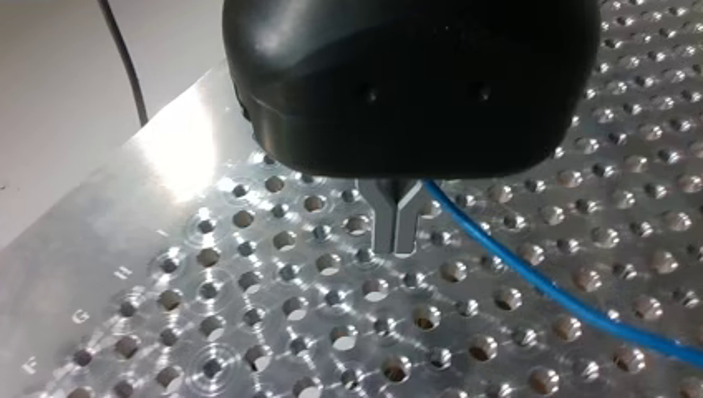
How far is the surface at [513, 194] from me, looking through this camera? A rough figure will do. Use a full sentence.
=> In camera coordinates, the surface at [513, 194] has a depth of 8 in.
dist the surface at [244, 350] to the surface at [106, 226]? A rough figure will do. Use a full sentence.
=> A string stretched from the surface at [244, 350] to the surface at [106, 226] would measure 3 in.
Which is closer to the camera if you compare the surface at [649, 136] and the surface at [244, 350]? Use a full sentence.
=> When the surface at [649, 136] and the surface at [244, 350] are compared by distance to the camera, the closer is the surface at [244, 350].
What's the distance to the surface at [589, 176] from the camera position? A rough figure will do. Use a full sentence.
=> From where the picture was taken, the surface at [589, 176] is about 8 in away.
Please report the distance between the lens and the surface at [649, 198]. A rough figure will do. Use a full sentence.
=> The photo places the surface at [649, 198] at a depth of 8 in.
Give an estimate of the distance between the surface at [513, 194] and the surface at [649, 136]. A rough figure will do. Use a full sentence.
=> The estimated distance from the surface at [649, 136] to the surface at [513, 194] is 3 in.
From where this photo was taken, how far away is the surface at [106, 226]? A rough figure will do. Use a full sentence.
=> From the look of it, the surface at [106, 226] is 8 in from the camera.
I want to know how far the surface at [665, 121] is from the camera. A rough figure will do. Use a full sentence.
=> The photo places the surface at [665, 121] at a depth of 8 in.
